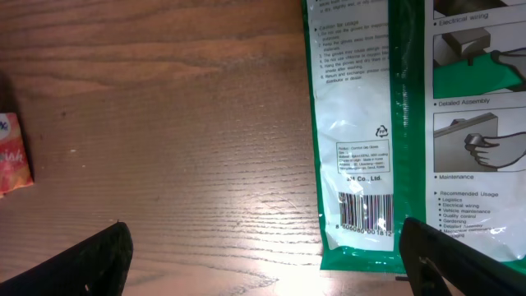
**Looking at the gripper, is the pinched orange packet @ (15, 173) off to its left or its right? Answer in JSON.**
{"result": "left"}

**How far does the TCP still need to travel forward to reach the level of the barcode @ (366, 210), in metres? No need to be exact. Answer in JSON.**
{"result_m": 0.08}

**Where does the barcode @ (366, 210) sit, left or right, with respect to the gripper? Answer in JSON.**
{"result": "right"}

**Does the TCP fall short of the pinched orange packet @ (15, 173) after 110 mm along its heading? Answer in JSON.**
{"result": true}

